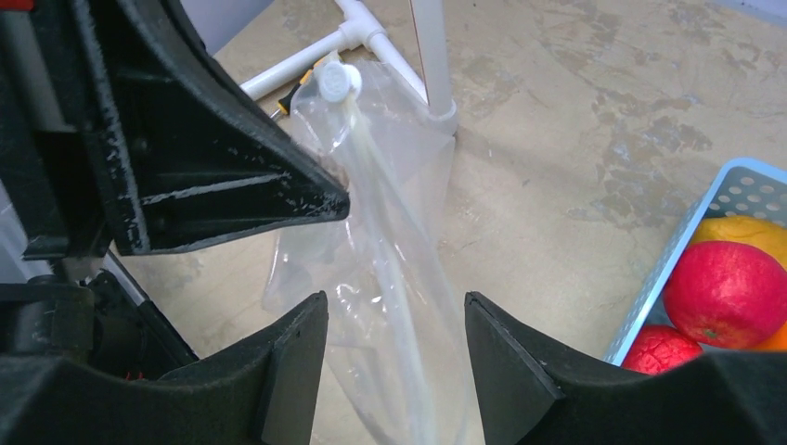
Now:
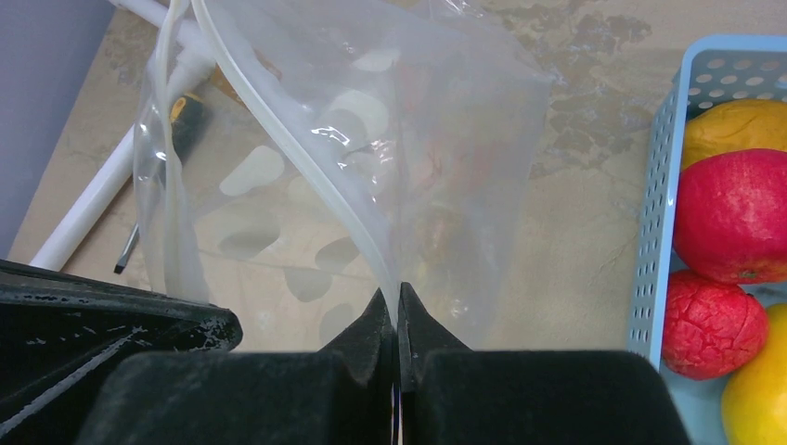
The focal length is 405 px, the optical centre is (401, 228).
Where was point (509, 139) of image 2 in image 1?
[567, 183]
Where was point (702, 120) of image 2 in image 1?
[721, 219]
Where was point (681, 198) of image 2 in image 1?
[681, 260]
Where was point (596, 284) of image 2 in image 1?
[591, 315]
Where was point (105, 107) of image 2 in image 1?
[265, 39]
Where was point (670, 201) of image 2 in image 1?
[672, 259]
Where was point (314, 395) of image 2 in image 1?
on the gripper
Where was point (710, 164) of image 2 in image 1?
[712, 244]
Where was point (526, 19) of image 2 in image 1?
[617, 102]
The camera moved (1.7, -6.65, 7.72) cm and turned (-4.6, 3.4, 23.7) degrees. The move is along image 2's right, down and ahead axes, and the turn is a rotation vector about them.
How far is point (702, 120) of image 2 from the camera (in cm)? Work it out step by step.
Match in image 1: (721, 219)
Lens distortion: small
Without the rotation = (721, 219) rotated by (4.6, -3.4, -23.7) degrees = (653, 68)
Disparity in y = 68 - 120 = -52 px
Pixels from centre = 68 - 228 = -160 px
Depth = (focal length × move down - pixels from centre × move ahead) / disparity = (405 × (-6.65) - (-160) × 7.72) / (-52) = (-2693.25 - (-1235.2)) / (-52) = -1458.05 / (-52) = 28.0 cm
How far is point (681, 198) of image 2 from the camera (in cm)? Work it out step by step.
Match in image 1: (681, 260)
Lens distortion: small
Without the rotation = (681, 260) rotated by (4.6, -3.4, -23.7) degrees = (633, 121)
Disparity in y = 121 - 198 = -77 px
Pixels from centre = 121 - 228 = -107 px
Depth = (focal length × move down - pixels from centre × move ahead) / disparity = (405 × (-6.65) - (-107) × 7.72) / (-77) = (-2693.25 - (-826.04)) / (-77) = -1867.21 / (-77) = 24.2 cm
